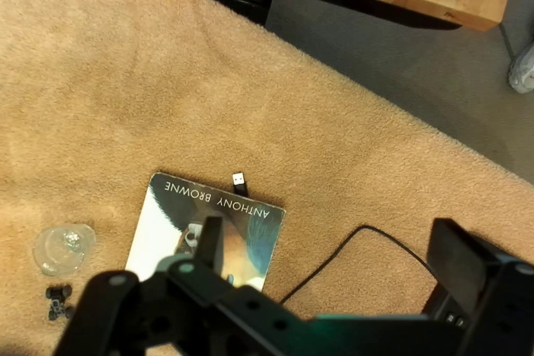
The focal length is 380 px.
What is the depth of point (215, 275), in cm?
11.2
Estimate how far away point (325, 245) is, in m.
0.48
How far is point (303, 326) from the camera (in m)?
0.08
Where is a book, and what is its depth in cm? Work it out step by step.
Position in the image: (183, 202)
Opposite edges: (138, 222), (270, 261)
Size in pixels = √((270 - 138)² + (261 - 222)²) = 138 px
Physical size ≈ 16.1 cm
Distance from the camera = focal length · physical size / size in pixels = 380 · 16.1 / 138 = 44.3 cm
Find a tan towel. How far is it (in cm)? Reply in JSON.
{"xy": [83, 94], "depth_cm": 43.6}
